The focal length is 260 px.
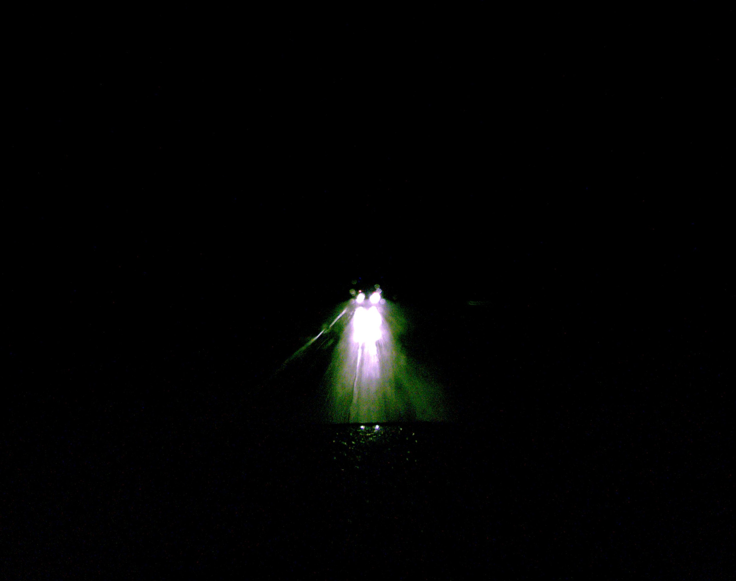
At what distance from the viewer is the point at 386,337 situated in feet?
30.5

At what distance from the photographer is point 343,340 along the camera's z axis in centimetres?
897

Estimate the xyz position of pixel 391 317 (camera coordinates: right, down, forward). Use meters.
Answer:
(1.39, 1.48, 15.96)

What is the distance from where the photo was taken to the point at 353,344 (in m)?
8.21

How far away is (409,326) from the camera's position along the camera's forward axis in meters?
11.9

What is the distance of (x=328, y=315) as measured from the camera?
17091 millimetres

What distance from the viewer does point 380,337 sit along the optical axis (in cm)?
930

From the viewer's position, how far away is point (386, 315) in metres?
17.3

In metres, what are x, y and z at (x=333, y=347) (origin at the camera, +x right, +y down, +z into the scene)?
(-1.11, 1.67, 7.97)

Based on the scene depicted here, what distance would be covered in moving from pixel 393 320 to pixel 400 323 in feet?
4.28

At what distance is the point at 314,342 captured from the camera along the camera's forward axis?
28.1 feet

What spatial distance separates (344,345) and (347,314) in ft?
35.3

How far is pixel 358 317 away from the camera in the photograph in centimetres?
1702

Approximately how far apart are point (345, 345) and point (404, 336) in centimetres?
239

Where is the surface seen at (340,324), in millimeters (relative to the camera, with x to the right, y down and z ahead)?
(-1525, 1625, 13383)
